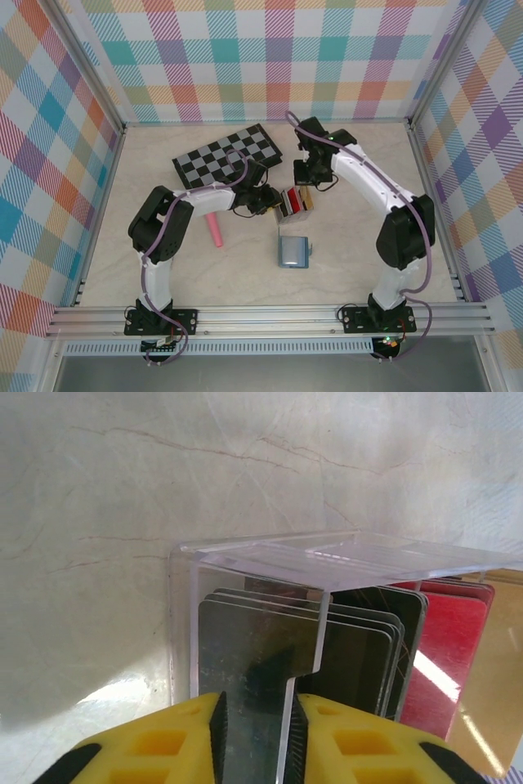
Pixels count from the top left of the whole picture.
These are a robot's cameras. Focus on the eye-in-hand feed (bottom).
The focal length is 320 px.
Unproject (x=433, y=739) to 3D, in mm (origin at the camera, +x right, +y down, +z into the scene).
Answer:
(35, 30, 64)

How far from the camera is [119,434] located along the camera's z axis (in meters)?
0.078

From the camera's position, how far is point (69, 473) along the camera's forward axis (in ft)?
0.243

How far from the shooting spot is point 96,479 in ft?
0.256

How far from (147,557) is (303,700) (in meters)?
0.058

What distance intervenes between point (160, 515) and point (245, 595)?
3.4 cm

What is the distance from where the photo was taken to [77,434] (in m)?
0.073

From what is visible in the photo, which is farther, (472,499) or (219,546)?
(472,499)

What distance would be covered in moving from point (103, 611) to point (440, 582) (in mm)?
103

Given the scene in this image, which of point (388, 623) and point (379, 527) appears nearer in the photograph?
point (388, 623)

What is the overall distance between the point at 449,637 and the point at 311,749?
0.209 ft

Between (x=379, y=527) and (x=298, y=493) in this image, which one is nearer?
(x=298, y=493)

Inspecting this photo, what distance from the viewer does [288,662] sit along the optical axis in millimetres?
89

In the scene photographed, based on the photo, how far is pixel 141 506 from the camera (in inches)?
3.40

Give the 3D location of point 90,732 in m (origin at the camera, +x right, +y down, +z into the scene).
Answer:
(-0.050, 0.043, 0.096)

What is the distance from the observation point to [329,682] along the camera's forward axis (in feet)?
0.292

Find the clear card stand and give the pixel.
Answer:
[270,559]

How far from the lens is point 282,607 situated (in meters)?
0.091
